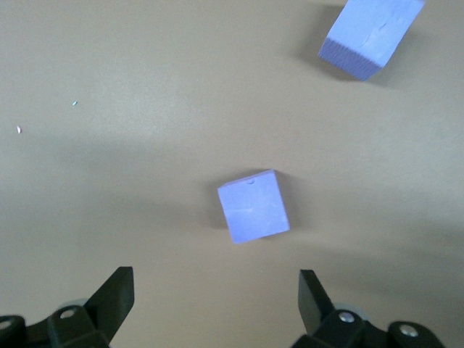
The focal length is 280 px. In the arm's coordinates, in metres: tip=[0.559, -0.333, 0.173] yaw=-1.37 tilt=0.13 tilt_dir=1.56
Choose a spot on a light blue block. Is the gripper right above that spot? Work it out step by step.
Light blue block: at (254, 208)
Spot straight below the gripper: (239, 230)
Error right in the image ~ 0.016 m
Error up in the image ~ 0.022 m
Image right, in the arm's axes = (cos(yaw), sin(yaw)) = (cos(-1.37), sin(-1.37)) = (0.199, -0.980)
Image up, in the arm's axes = (-sin(yaw), cos(yaw)) = (0.980, 0.199)
Move = error right * image right + error up * image up = 0.016 * (0.199, -0.980) + 0.022 * (0.980, 0.199) = (0.025, -0.011) m
Goal = tip + move = (0.559, -0.333) + (0.025, -0.011) = (0.584, -0.344) m
Length of the move = sqrt(0.025**2 + (-0.011)**2) = 0.027 m
Lined up (within 0.02 m)? 0.027 >= 0.02, so no
